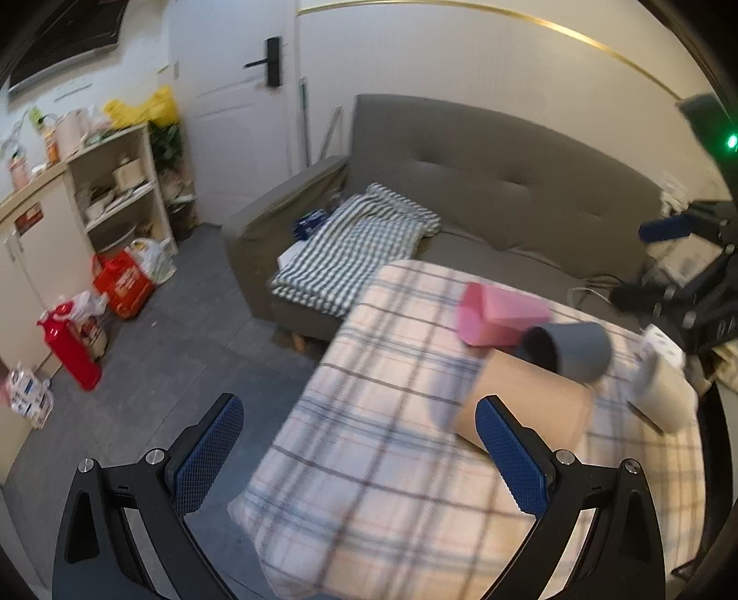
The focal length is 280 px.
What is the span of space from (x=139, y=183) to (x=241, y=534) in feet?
5.305

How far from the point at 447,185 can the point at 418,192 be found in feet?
0.331

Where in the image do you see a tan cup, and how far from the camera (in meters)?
(531,406), 0.152 meters

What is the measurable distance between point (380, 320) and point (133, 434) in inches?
35.94

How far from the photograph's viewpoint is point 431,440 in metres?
0.212

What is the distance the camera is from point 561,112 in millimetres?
570

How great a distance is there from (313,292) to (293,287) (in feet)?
0.184

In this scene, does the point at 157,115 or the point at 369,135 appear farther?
the point at 157,115

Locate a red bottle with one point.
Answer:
(69, 346)

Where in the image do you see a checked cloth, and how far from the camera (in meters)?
(351,245), 0.733 meters

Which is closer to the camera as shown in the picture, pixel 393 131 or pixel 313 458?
pixel 313 458

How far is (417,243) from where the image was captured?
0.745 metres

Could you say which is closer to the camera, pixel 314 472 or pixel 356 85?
pixel 314 472

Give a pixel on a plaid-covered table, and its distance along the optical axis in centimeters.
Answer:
(369, 462), 19.8 centimeters

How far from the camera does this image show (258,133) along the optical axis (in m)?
1.089

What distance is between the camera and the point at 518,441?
7.3 centimetres

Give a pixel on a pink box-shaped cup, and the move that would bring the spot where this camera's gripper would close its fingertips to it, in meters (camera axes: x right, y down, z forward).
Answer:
(498, 319), offset (0.132, -0.032, 0.114)

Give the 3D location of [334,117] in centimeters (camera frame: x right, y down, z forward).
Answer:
(-9.2, -77.3, 90.5)

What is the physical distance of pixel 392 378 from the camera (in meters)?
0.257

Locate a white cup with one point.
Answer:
[664,397]

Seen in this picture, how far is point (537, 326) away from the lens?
226 mm

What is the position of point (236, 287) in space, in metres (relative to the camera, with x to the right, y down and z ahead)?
(-0.535, -0.124, 1.162)

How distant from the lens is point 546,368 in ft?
0.726
